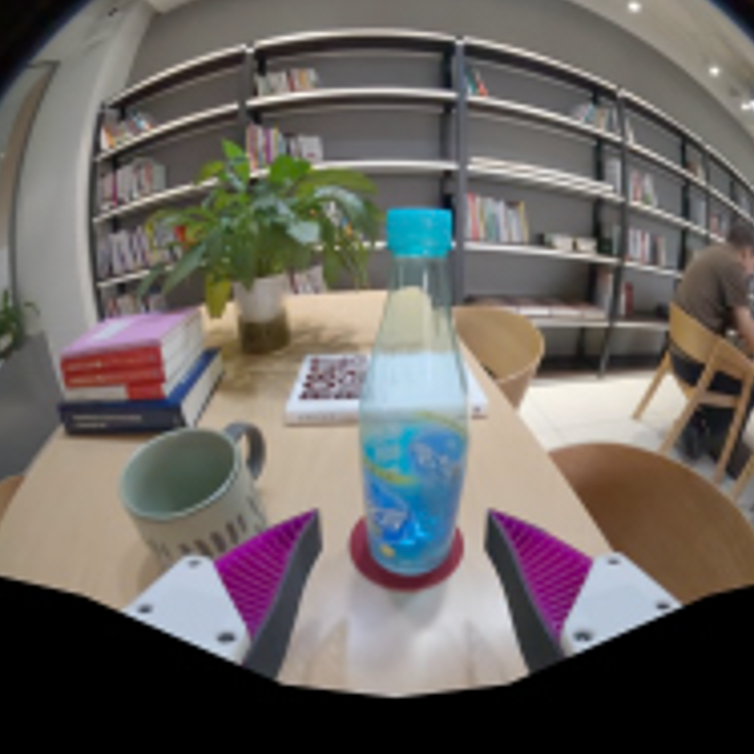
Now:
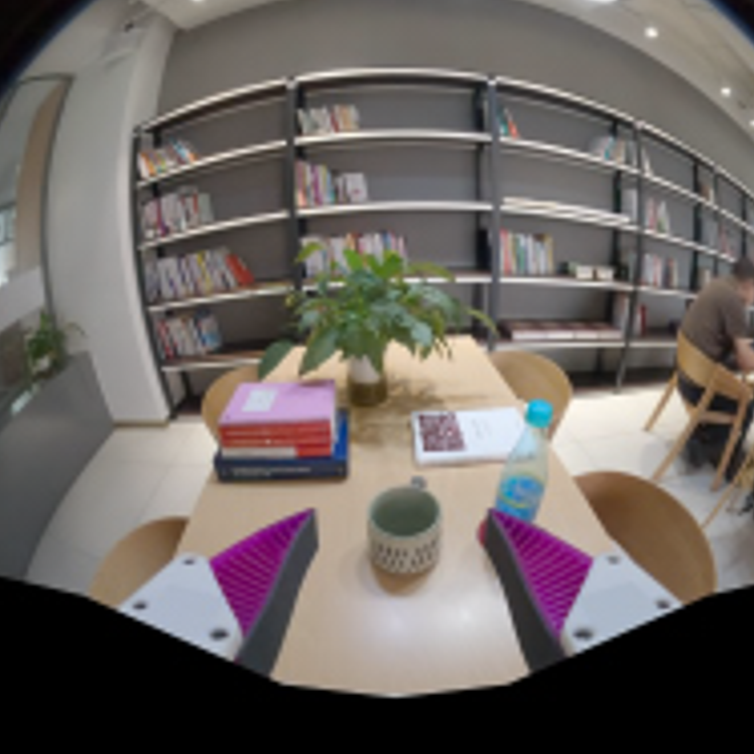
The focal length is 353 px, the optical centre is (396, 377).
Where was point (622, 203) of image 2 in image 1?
[605, 175]
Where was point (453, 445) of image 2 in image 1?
[348, 393]
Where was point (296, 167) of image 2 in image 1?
[248, 130]
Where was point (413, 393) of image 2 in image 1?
[323, 339]
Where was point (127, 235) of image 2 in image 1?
[83, 210]
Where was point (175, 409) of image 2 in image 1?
hidden
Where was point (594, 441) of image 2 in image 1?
[575, 428]
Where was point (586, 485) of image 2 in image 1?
[566, 465]
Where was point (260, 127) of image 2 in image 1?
[218, 96]
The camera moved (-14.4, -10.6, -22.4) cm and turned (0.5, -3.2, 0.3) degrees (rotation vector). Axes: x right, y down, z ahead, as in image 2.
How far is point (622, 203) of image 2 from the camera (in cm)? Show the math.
Same point in image 1: (605, 175)
Lens distortion: too large to triangulate
Depth ~ 187.4 cm
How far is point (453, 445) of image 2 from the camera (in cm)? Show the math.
Same point in image 1: (348, 393)
Lens distortion: small
With the camera's turn undone = (348, 393) rotated by (-0.5, 3.2, -0.3) degrees = (368, 396)
Disparity in x = 368 - 453 = -85 px
Pixels from centre = 368 - 396 = -28 px
Depth = (focal length * move right - pixels from centre * move ahead) / disparity = (353 * (-14.4) - (-28) * (-22.4)) / (-85) = (-5083.2 - 627.2) / (-85) = -5710.4 / (-85) = 67.2 cm
